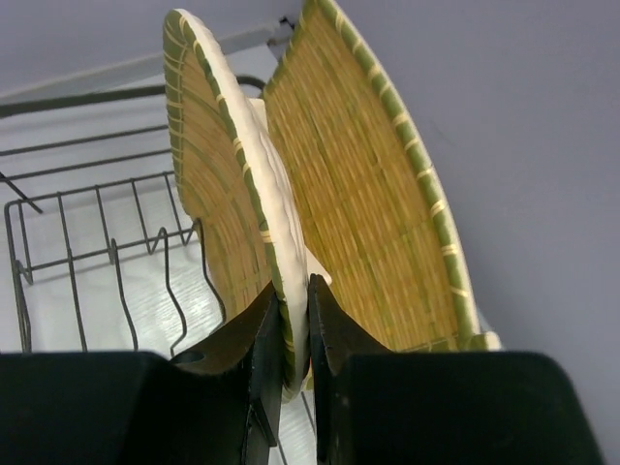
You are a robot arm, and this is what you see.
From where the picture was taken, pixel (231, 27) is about 447 mm away.
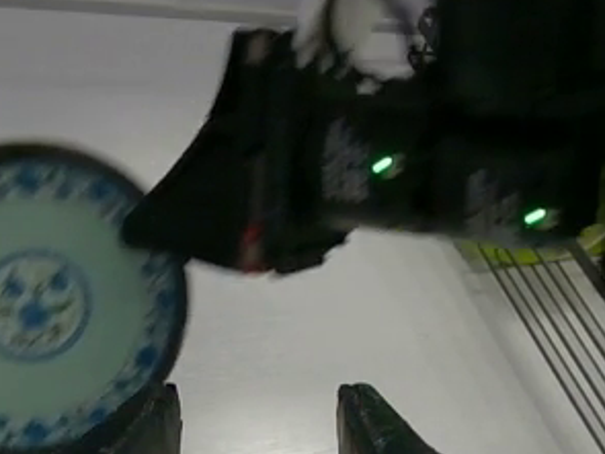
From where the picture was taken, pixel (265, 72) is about 317 mm away.
